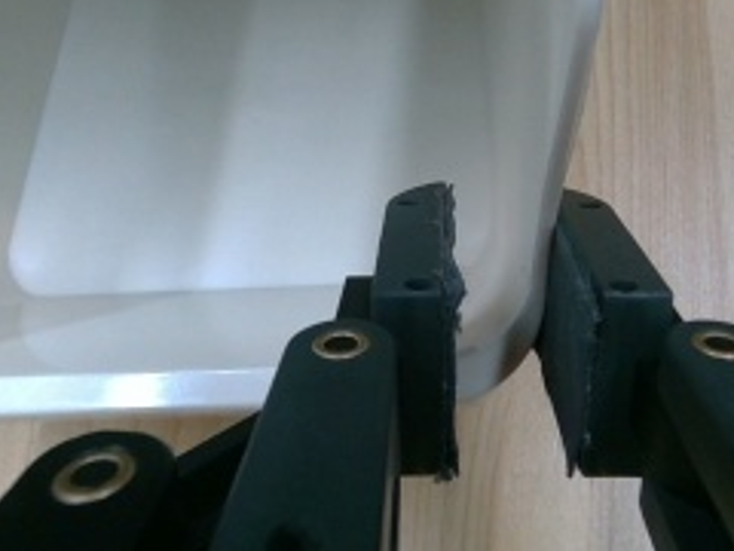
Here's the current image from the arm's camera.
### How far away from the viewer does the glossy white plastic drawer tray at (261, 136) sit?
19.5 centimeters from the camera.

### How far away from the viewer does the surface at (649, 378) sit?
7.8 centimeters from the camera.

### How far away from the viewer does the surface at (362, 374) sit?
7.2 centimeters from the camera.

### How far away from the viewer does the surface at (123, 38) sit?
21.9 centimeters from the camera.

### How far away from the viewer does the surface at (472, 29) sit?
19.5 centimeters from the camera.

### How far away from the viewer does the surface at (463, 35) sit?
19.5 centimeters from the camera.

